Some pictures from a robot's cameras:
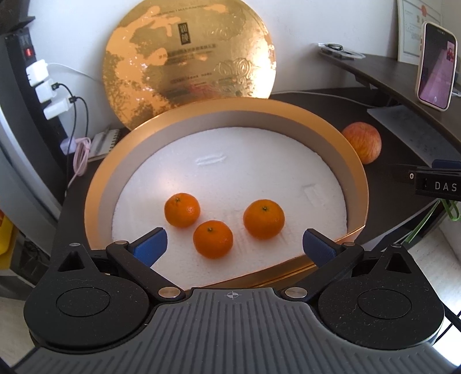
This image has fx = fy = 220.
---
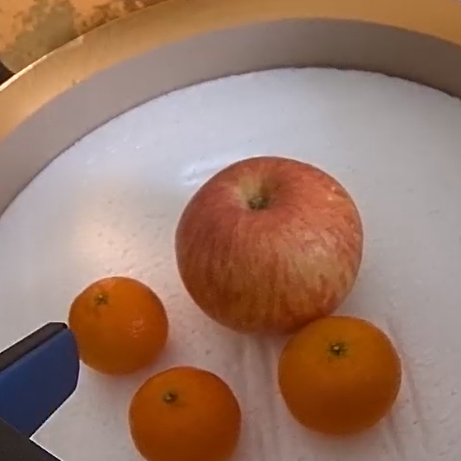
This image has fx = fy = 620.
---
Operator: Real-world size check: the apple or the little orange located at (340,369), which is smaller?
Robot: little orange
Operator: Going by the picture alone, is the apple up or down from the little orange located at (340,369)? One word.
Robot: up
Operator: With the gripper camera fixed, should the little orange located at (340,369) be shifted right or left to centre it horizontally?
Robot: left
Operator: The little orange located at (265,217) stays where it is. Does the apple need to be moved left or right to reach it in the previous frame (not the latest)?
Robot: left
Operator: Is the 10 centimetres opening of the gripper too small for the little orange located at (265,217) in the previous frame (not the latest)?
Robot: No.
